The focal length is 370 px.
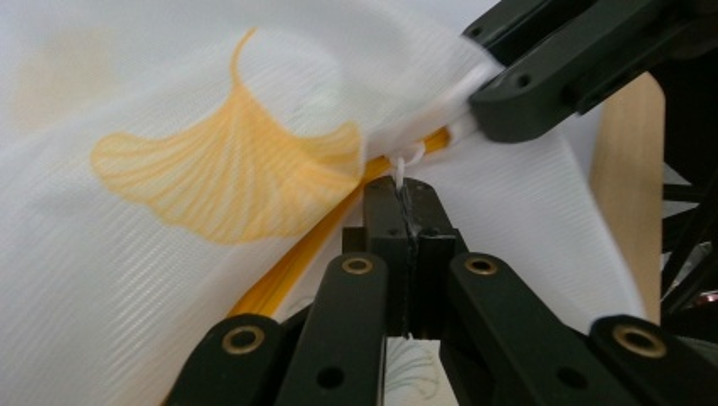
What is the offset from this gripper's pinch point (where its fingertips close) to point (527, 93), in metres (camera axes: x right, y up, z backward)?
(0.045, 0.037, -0.007)

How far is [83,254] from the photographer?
3.57 inches

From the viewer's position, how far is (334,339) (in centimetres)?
5.4

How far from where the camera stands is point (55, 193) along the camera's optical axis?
0.301 ft

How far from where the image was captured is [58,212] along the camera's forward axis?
9.1 centimetres

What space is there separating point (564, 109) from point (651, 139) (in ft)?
0.714

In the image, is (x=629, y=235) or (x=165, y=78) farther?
(x=629, y=235)

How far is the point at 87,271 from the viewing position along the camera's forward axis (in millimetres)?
90

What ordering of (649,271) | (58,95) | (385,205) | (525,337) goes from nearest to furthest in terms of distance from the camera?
(525,337), (385,205), (58,95), (649,271)

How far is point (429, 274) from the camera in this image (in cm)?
7.9

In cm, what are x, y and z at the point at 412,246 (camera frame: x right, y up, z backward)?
(1.1, -0.9, -7.8)

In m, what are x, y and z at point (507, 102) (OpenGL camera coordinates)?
(0.050, 0.034, -0.123)

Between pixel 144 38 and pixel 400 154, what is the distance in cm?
10.8

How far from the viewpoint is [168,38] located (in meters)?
0.141

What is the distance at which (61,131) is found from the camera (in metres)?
0.116

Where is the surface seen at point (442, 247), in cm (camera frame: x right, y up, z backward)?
(1.8, -0.9, -7.8)

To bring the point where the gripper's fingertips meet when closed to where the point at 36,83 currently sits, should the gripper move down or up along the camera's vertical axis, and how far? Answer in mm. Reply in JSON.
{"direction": "up", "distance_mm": 41}

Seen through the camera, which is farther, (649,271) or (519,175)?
(649,271)

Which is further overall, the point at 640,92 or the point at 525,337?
the point at 640,92

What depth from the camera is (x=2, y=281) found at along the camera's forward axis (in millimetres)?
91

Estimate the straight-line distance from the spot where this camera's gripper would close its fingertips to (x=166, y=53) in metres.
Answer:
0.105

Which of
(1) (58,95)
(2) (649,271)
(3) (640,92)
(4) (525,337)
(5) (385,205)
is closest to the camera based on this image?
(4) (525,337)

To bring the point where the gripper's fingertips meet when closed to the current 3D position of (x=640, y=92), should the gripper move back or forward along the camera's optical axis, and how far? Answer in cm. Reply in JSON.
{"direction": "forward", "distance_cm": 18.9}

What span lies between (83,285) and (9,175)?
38 millimetres
